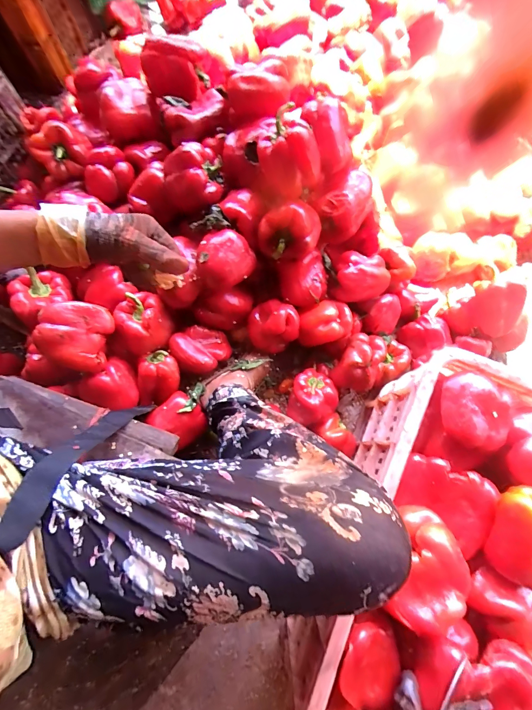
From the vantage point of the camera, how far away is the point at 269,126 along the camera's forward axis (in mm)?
514

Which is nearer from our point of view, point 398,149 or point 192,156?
point 192,156

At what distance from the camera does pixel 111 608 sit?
0.293 meters

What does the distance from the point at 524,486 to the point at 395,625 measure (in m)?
0.222

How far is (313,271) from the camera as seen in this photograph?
0.601m

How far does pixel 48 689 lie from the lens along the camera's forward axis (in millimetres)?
562

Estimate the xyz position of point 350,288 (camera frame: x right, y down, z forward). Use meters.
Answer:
(0.148, -0.114, 0.599)

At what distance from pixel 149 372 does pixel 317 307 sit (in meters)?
0.311

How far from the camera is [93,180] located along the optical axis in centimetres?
64.4

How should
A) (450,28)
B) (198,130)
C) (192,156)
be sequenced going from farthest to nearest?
(450,28) → (198,130) → (192,156)

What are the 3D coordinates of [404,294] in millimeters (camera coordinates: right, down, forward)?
(273, -118, 674)

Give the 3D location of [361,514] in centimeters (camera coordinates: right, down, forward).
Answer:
(7.0, 11.5, 24.1)

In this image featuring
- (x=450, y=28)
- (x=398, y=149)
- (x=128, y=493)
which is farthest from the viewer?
(x=450, y=28)

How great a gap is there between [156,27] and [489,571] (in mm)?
1305

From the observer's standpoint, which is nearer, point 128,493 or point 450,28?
point 128,493

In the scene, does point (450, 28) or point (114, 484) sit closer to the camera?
point (114, 484)

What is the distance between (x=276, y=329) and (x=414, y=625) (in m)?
0.421

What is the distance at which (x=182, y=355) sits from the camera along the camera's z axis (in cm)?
59.5

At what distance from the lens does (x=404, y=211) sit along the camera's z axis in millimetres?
668

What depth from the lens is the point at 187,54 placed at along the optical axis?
560mm

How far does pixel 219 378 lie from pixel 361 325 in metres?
0.287

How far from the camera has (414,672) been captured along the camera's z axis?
348 mm

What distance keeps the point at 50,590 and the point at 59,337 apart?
34.3 cm
